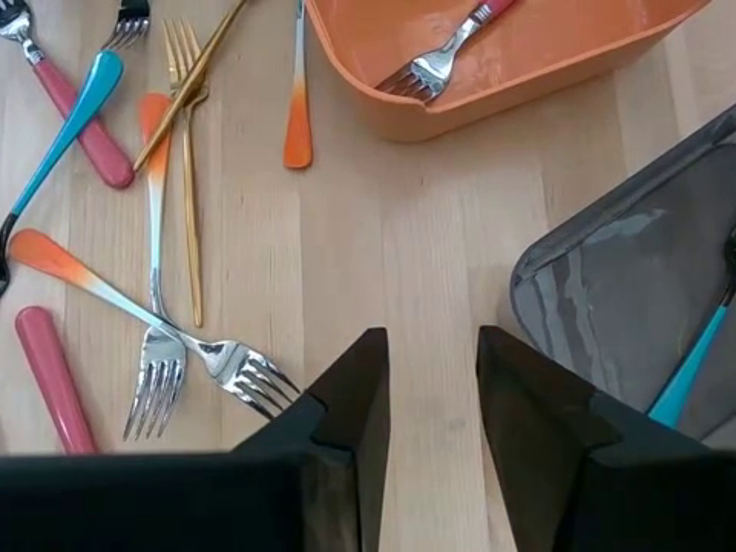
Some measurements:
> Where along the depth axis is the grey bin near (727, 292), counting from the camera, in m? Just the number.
0.262
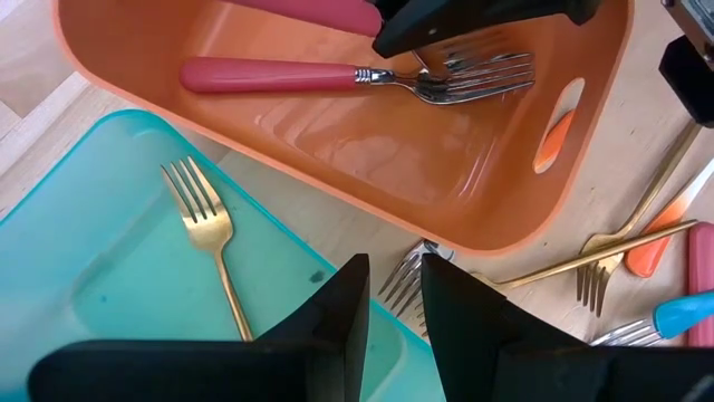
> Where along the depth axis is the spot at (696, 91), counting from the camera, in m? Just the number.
0.123
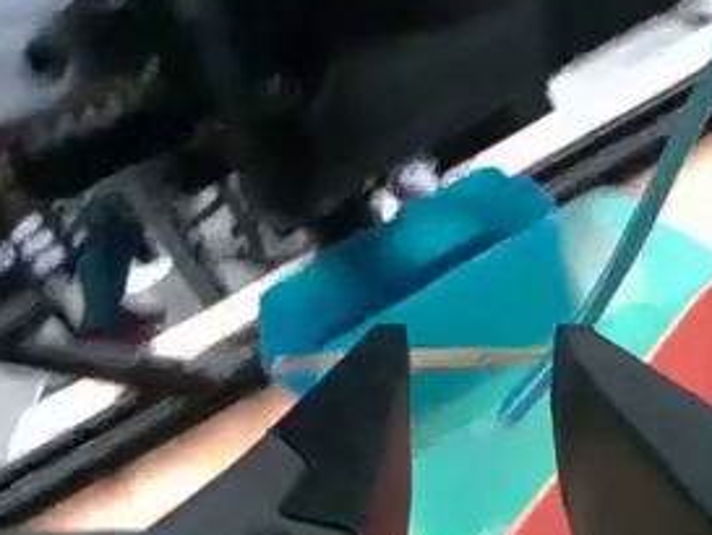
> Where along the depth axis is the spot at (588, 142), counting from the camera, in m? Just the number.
0.662
